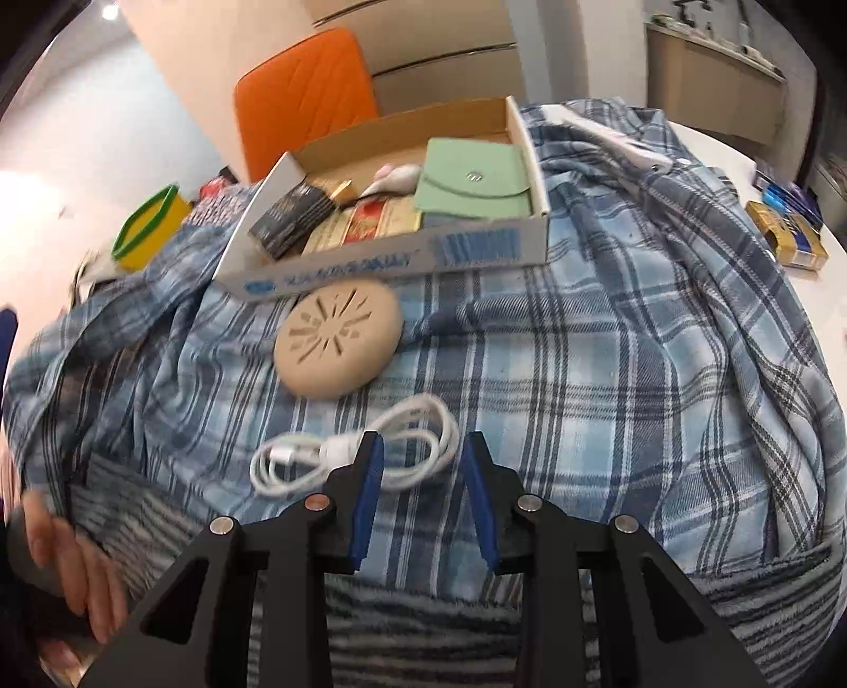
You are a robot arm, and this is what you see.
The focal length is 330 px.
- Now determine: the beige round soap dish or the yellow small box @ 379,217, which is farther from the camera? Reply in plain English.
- I think the yellow small box.
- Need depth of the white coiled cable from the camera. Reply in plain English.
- Roughly 15.0 centimeters.
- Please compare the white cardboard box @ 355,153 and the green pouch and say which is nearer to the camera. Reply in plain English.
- The green pouch.
